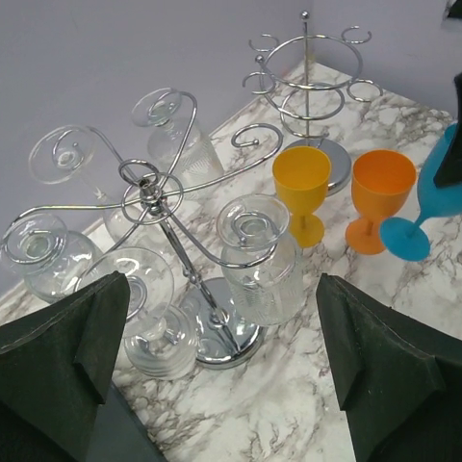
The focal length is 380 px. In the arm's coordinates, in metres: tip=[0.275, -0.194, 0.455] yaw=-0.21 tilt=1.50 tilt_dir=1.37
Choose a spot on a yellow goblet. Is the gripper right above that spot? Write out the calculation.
Yellow goblet: at (300, 168)
Where the gripper would land: (279, 441)
Error right in the image ≈ 0.061 m
Error up in the image ≈ 0.344 m
Image right, in the arm's axes = (cos(yaw), sin(yaw)) = (cos(-0.21), sin(-0.21)) = (0.978, -0.208)
Image up, in the arm's axes = (-sin(yaw), cos(yaw)) = (0.208, 0.978)
Move = error right · image right + error up · image up = 0.061 · (0.978, -0.208) + 0.344 · (0.208, 0.978) = (0.131, 0.324) m
New position = tip + move = (0.275, -0.194) + (0.131, 0.324) = (0.406, 0.130) m
Length of the move = √(0.131² + 0.324²) = 0.349 m
Lined up (within 0.02 m)? 0.349 ≥ 0.02, so no
